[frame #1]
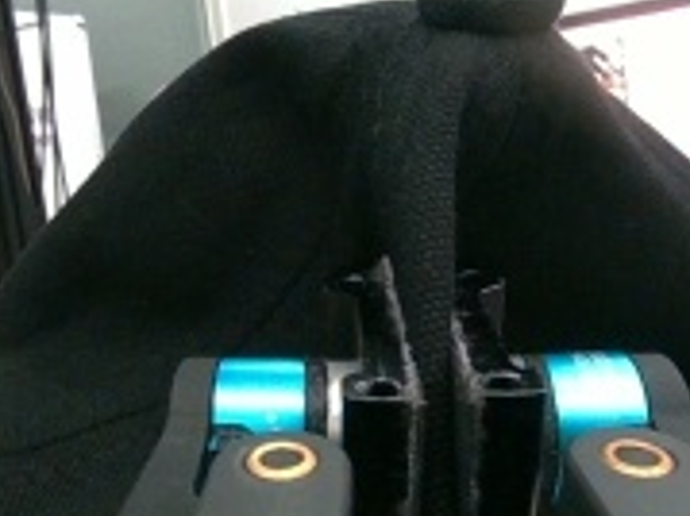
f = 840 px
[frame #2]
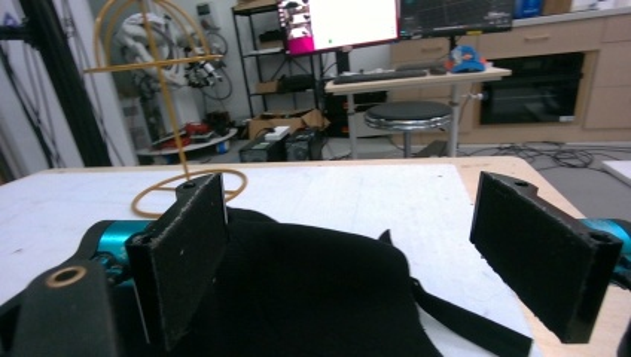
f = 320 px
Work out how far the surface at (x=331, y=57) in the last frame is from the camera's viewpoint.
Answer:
318.1 cm
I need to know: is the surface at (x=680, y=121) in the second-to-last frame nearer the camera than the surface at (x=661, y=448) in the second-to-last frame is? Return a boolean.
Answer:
false
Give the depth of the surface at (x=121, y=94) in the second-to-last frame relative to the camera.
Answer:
320.0 cm
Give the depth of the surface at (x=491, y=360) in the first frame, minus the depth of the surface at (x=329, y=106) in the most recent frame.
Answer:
-282.4 cm
